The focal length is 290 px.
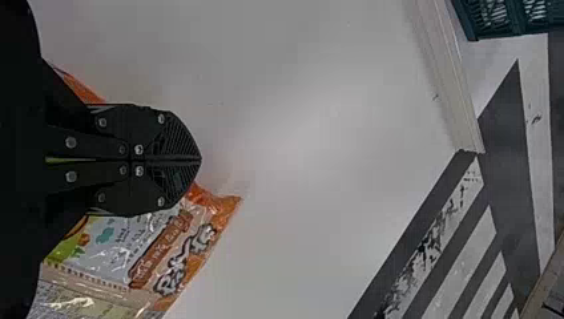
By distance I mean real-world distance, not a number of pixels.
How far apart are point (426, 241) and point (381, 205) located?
2.048m

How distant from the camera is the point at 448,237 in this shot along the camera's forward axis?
7.860ft

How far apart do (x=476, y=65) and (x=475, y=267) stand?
3.177 meters

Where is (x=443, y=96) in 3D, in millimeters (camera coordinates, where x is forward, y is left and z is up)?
(449, -245, 97)

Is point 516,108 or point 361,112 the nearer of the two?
point 361,112

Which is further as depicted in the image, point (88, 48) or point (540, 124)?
point (540, 124)

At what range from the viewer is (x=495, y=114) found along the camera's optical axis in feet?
7.788

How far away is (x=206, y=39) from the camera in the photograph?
0.780 ft

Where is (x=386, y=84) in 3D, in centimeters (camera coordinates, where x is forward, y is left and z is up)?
(37.7, -13.1, 9.7)

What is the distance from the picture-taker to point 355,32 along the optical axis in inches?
12.88

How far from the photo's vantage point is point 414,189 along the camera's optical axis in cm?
47.2

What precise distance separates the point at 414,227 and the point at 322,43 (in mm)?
2022

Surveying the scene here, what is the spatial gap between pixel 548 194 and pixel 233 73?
203.78 inches

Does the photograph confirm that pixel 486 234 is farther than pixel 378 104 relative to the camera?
Yes

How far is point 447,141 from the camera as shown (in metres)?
0.499

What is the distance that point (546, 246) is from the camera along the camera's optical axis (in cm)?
451.4

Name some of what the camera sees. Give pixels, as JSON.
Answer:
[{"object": "orange bag", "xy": [165, 253]}]

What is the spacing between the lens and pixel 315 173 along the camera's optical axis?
34.1 cm
